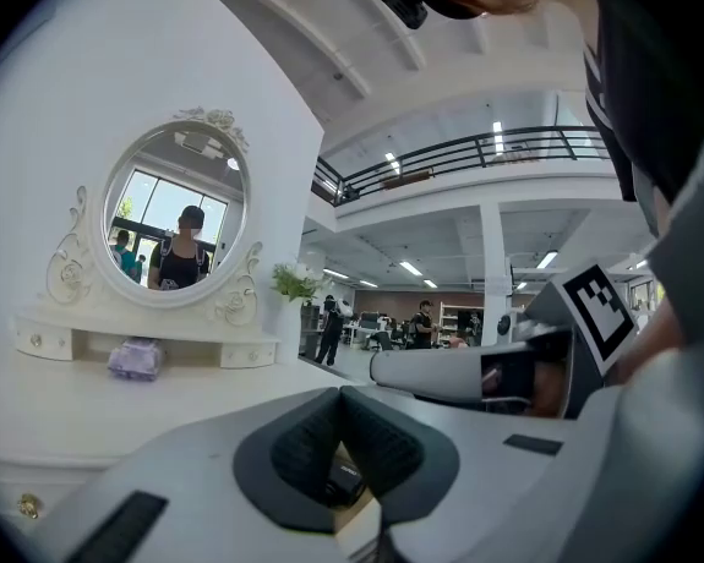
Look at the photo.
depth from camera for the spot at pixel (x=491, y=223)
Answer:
1.82 meters
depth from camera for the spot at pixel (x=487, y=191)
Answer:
1.88 meters
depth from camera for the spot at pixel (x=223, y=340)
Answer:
0.40 meters
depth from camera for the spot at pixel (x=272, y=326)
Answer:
0.60 meters
